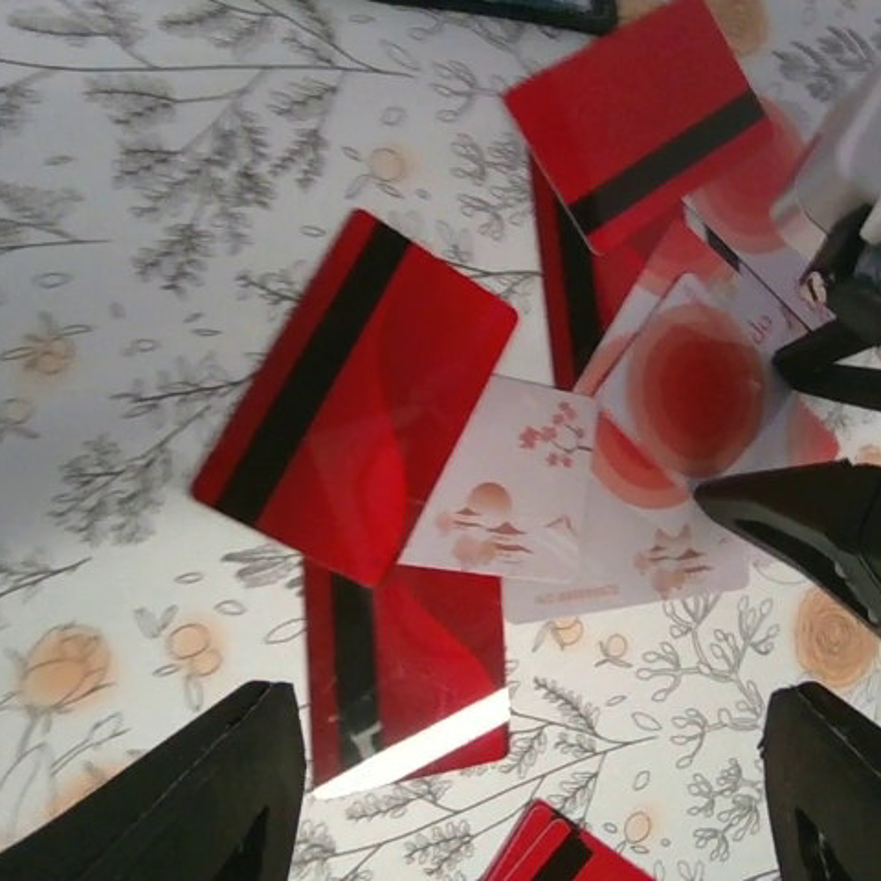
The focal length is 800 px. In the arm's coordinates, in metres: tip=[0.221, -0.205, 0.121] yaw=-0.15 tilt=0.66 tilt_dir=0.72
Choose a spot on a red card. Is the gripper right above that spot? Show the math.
Red card: at (338, 439)
Where the gripper would land: (333, 599)
Offset right in the picture ≈ 0.001 m
Offset up in the picture ≈ 0.041 m
Picture right, in the arm's axes = (cos(yaw), sin(yaw)) = (cos(-0.15), sin(-0.15)) = (0.989, -0.149)
Picture up, in the arm's axes = (-sin(yaw), cos(yaw)) = (0.149, 0.989)
Move = offset right × picture right + offset up × picture up = 0.001 × (0.989, -0.149) + 0.041 × (0.149, 0.989) = (0.007, 0.040) m
Target = tip + move = (0.221, -0.205) + (0.007, 0.040) = (0.228, -0.165) m
Distance to move = √(0.007² + 0.040²) = 0.041 m
Lined up (within 0.02 m)? 0.041 ≥ 0.02, so no
